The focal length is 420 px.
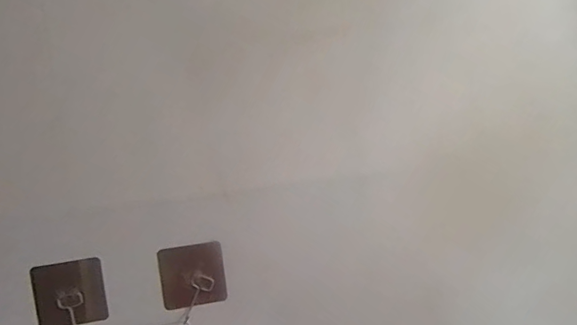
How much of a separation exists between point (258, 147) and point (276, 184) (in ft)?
0.160

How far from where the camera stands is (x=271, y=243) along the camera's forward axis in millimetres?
495

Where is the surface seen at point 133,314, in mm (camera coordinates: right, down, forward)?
(-160, 159, 438)

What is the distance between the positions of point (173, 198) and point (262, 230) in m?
0.108

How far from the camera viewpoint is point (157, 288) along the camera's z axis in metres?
0.442

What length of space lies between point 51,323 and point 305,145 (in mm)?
322

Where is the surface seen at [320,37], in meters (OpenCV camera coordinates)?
(0.037, -0.139, 0.464)

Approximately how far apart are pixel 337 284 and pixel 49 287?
1.065 feet

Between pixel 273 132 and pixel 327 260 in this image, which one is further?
pixel 327 260

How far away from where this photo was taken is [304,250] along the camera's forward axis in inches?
20.29

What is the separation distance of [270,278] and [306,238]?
0.064 m

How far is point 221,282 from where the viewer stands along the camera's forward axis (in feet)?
1.475

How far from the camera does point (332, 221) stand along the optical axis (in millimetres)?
524

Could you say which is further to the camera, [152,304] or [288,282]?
[288,282]

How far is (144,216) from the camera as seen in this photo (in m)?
0.438

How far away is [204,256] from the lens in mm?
451

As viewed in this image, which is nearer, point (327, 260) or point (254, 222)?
point (254, 222)

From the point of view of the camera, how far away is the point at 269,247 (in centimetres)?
49.4

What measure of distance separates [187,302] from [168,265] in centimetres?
4.4

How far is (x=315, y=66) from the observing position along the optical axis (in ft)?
1.534

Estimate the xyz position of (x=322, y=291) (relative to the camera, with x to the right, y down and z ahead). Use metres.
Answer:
(0.045, 0.167, 0.528)
